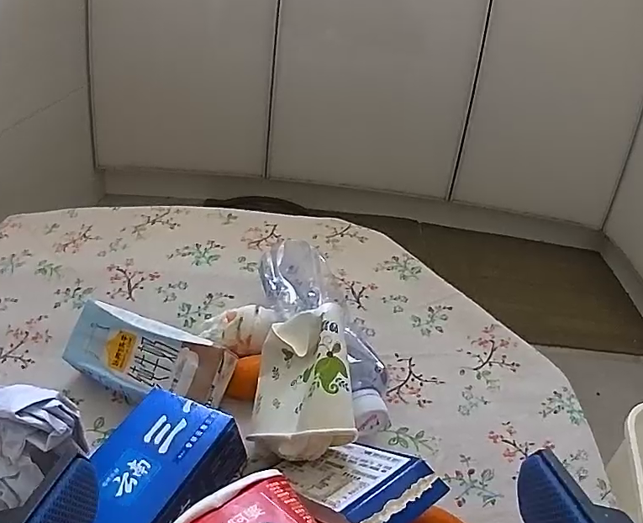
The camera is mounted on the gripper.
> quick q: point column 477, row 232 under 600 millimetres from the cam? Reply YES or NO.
NO
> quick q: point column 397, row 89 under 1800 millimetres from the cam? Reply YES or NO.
YES
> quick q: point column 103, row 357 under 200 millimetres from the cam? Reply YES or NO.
NO
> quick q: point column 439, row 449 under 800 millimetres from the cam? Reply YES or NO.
YES
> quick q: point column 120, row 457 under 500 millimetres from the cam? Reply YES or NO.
YES
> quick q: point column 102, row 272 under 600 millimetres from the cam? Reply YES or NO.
YES
